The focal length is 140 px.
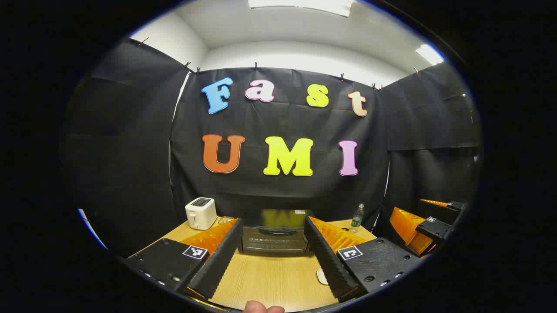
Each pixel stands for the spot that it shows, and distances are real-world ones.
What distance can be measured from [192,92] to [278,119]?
805 mm

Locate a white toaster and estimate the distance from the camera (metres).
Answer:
[200,213], 0.580 metres

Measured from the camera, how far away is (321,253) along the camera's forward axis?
8.3 centimetres

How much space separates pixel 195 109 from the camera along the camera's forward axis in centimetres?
90.0

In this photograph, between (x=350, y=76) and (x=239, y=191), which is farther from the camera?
(x=350, y=76)

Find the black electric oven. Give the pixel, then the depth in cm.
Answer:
[275,238], 45.4 cm

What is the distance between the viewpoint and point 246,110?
3.119 feet

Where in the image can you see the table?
[270,278]

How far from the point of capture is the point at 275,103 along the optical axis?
0.972 meters

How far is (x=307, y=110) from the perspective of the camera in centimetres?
98.1

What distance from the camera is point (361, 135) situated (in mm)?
951

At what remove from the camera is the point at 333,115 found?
975mm

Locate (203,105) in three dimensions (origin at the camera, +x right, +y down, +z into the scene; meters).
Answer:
(-0.596, -0.496, 0.925)

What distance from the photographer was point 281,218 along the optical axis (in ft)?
1.772

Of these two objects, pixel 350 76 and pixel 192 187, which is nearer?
pixel 192 187

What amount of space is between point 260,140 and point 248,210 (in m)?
0.556

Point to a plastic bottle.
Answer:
(357, 218)

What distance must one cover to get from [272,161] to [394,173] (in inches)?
38.98

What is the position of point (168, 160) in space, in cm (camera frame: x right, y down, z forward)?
(-83.0, 0.4, 81.6)

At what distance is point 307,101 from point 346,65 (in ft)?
2.574
